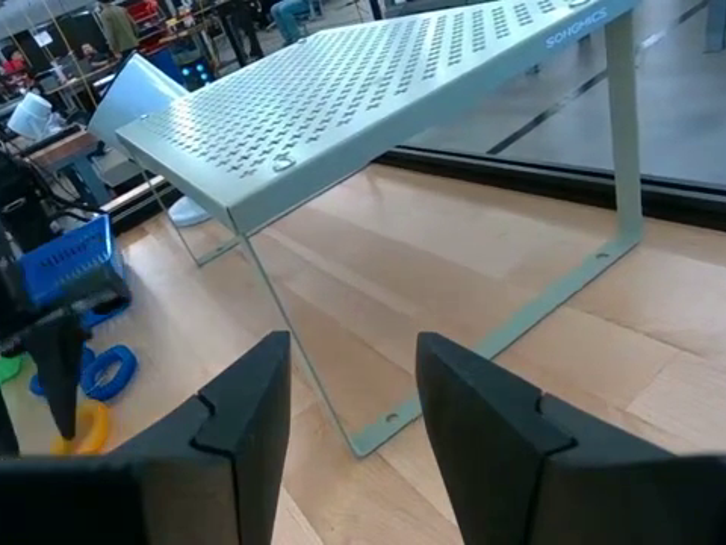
Question: whether the spot at pixel x=363, y=407 is farther from the viewer than the spot at pixel x=99, y=241
Reply YES or NO.
Answer: NO

Question: whether the spot at pixel x=632, y=35 is farther from the viewer than the spot at pixel x=390, y=31
Reply YES or NO.
Answer: NO

Question: whether the spot at pixel x=372, y=277 is farther from the viewer than the spot at pixel x=227, y=274
Reply YES or NO.
Answer: NO

Question: How far are the spot at pixel x=99, y=241 and the spot at pixel x=390, y=31 from each other? Answer in a sentence.
Answer: As the crow flies, the spot at pixel x=99, y=241 to the spot at pixel x=390, y=31 is 40.6 cm.

Question: What's the depth of the spot at pixel x=158, y=249 in this frame? Answer in a sentence.
Answer: Measured from the camera, the spot at pixel x=158, y=249 is 56.5 cm away.

Question: How far is the spot at pixel x=632, y=35 located from the spot at pixel x=158, y=249? Answer in a sentence.
Answer: As the crow flies, the spot at pixel x=632, y=35 to the spot at pixel x=158, y=249 is 49.6 cm.

